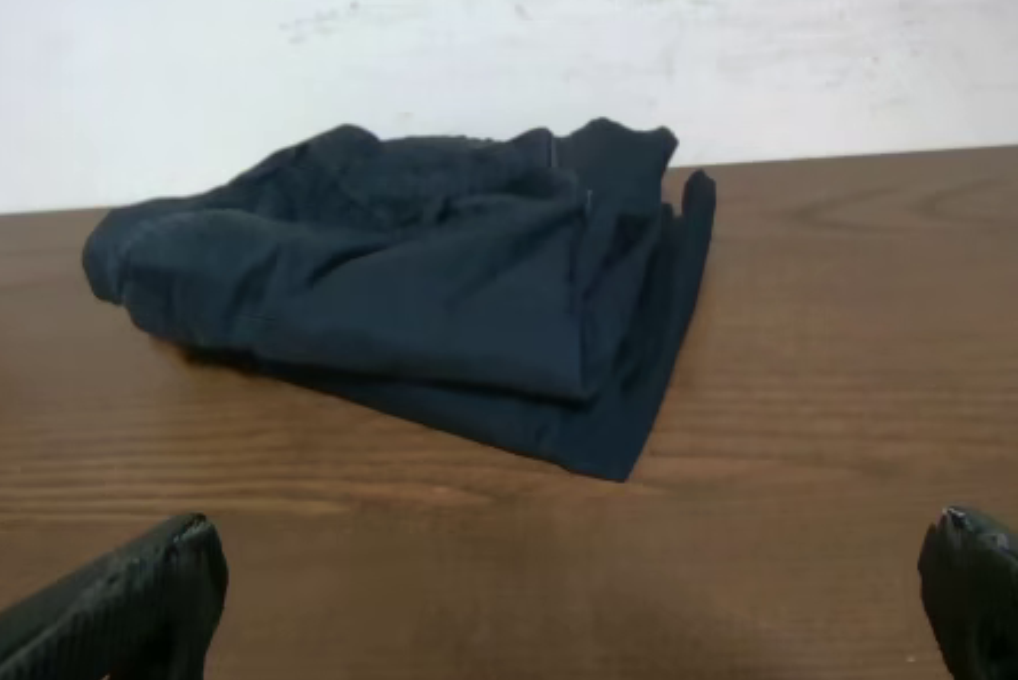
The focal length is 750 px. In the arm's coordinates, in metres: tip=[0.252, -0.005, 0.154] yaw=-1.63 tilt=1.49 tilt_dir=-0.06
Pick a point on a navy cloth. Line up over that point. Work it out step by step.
Navy cloth: at (449, 278)
Going straight down, the gripper lands: below the image
Gap right in the image ≈ -0.061 m
Gap up in the image ≈ 0.230 m
Image right, in the arm's axes = (cos(yaw), sin(yaw)) = (cos(-1.63), sin(-1.63)) = (-0.059, -0.998)
Image up, in the arm's axes = (-sin(yaw), cos(yaw)) = (0.998, -0.059)
Move = gap right × image right + gap up × image up = -0.061 × (-0.059, -0.998) + 0.230 × (0.998, -0.059) = (0.233, 0.047) m
Goal = tip + move = (0.252, -0.005) + (0.233, 0.047) = (0.485, 0.042) m
Length of the move = √(0.233² + 0.047²) = 0.238 m
Lined up to begin with (within 0.02 m)? 0.238 ≥ 0.02, so no
